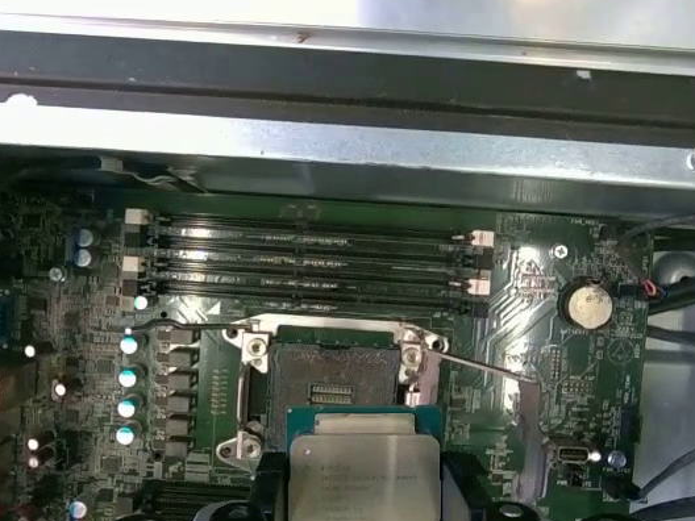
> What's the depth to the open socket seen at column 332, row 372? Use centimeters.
Approx. 23.6 centimeters
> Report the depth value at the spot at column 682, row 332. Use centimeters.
Approx. 25.9 centimeters
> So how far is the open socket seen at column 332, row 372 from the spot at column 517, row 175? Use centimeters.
Approx. 16.4 centimeters
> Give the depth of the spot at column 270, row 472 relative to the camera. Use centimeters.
Approx. 14.0 centimeters
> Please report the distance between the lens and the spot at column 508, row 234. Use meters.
Approx. 0.241 meters
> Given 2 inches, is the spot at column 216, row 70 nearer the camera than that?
No
